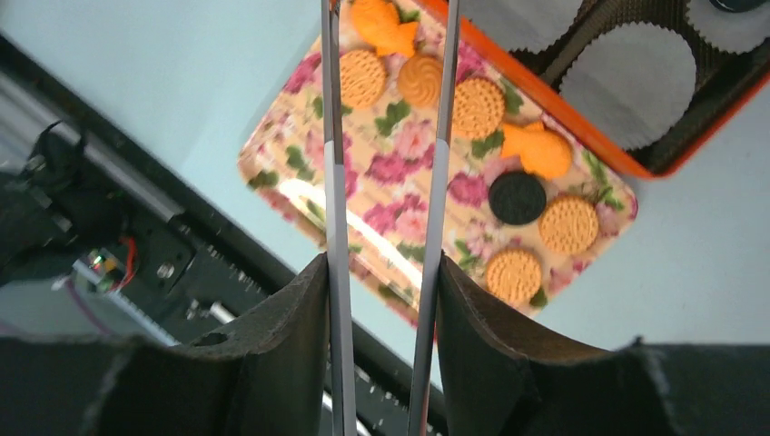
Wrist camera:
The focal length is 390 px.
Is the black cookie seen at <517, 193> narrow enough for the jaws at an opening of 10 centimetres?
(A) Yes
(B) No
(A)
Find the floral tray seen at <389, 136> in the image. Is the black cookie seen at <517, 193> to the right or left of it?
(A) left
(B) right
(B)
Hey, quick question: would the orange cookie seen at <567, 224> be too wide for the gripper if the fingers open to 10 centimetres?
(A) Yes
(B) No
(B)
